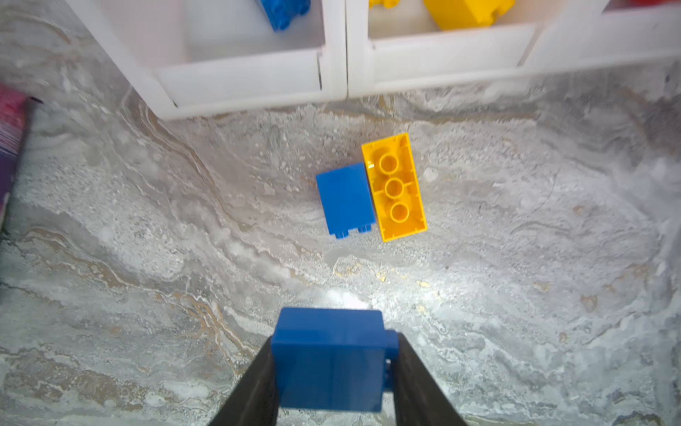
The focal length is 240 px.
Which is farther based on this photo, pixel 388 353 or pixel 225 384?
pixel 225 384

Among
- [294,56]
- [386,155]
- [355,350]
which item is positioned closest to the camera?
[355,350]

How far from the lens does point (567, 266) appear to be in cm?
19.7

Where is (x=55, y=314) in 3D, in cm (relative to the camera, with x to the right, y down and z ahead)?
(-23.5, 7.8, 19.4)

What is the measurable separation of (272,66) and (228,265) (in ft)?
0.459

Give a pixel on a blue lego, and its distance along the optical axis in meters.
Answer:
[329,361], 0.081 meters

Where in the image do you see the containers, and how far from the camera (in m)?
(242, 78), 0.136 m

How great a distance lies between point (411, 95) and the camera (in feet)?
0.585

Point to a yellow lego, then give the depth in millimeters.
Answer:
(394, 188), 166 millimeters

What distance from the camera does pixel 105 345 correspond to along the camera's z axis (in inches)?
7.82

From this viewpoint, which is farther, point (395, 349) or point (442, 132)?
point (442, 132)

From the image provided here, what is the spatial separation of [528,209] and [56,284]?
1.253 ft

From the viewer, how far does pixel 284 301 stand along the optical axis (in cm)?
19.7

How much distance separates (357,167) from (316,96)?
0.157 ft

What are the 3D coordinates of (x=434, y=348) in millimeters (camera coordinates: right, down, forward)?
(79, 106, 204)

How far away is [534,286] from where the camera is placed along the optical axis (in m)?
0.199

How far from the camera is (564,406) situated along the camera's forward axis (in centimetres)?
21.3

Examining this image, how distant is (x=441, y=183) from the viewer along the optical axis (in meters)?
0.187

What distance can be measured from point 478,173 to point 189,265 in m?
0.238

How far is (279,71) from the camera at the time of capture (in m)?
0.135
